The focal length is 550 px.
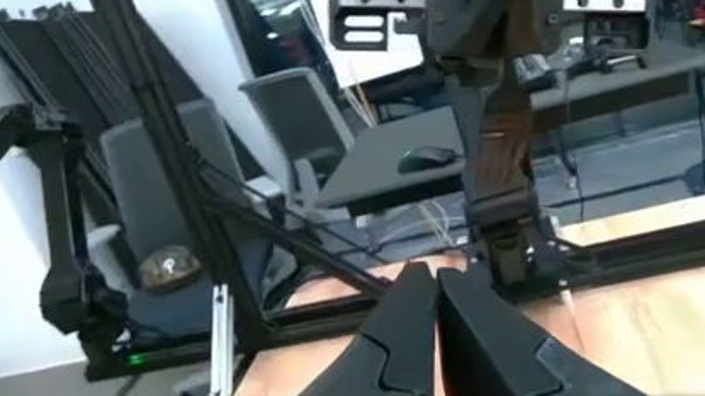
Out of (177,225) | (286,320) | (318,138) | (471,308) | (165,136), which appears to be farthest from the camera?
(318,138)

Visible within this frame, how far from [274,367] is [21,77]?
2555 millimetres

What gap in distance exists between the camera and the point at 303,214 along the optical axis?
2.443m

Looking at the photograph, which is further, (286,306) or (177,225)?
(177,225)

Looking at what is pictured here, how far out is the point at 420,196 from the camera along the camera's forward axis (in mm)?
1080

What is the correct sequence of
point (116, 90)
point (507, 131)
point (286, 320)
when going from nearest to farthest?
point (507, 131)
point (286, 320)
point (116, 90)

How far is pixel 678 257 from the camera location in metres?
0.613

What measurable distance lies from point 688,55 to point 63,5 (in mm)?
2910

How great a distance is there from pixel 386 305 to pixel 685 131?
3.787 meters

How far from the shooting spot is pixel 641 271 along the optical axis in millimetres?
620

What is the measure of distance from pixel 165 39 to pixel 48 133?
2.897 m

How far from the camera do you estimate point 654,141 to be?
3.263m

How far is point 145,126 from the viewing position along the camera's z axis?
67.9 cm

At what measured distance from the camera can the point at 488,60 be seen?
307mm

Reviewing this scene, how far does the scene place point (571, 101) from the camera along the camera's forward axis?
95.7cm

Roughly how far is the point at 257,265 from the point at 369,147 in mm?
744

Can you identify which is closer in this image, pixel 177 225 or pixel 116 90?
pixel 177 225

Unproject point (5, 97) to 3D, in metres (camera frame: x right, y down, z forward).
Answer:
(-1.689, -0.491, 2.795)

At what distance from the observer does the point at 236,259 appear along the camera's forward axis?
0.734 meters

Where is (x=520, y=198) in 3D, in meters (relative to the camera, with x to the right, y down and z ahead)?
(0.194, 0.000, 0.621)

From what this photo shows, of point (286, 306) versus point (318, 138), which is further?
point (318, 138)

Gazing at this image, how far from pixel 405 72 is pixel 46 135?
8.962ft

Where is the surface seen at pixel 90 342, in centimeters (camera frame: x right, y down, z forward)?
(-37.5, 20.8, 82.0)
